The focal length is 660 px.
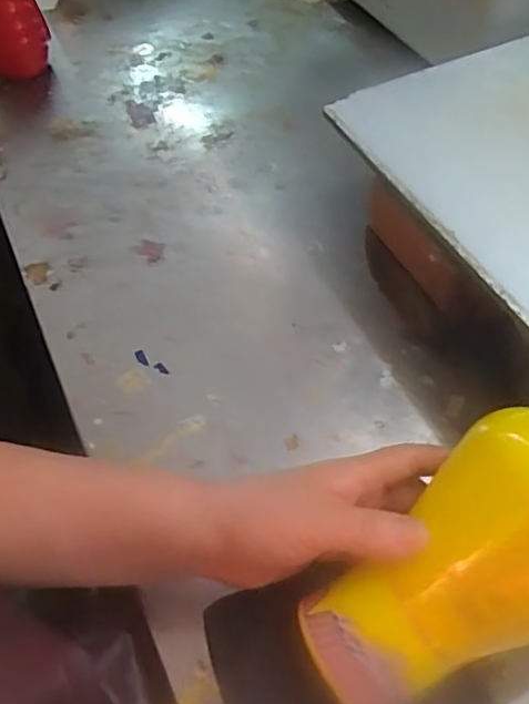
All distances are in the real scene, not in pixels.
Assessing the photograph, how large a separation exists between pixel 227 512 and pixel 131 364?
252 mm

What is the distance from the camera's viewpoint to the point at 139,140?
74.9 cm

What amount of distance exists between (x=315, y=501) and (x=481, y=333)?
268mm

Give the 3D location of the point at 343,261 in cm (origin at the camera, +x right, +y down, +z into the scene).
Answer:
(7.4, -8.5, 61.3)

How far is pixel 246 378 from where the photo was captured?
55.6 cm

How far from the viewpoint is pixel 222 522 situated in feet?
1.16

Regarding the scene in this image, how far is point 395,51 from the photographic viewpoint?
839 millimetres

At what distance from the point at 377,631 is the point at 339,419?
8.21 inches

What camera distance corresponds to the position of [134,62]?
0.83m

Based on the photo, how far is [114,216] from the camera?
26.62 inches

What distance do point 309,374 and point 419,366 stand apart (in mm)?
92

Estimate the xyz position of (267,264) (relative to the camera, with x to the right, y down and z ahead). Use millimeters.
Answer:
(3, -84, 631)

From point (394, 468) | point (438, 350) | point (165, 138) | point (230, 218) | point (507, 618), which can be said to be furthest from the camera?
point (165, 138)

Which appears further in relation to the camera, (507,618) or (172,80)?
(172,80)

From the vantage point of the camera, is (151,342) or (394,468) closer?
(394,468)

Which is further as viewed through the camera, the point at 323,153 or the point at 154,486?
the point at 323,153

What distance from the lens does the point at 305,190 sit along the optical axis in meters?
0.68

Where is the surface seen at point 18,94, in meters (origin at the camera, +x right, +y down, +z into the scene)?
(-0.309, -0.323, 0.808)

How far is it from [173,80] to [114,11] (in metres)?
0.16

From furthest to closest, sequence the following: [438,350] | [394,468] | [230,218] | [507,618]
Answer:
[230,218] > [438,350] > [394,468] > [507,618]

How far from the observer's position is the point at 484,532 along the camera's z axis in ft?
1.05

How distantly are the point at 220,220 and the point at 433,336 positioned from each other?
0.814 feet

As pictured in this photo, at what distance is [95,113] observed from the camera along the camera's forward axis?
0.77 m
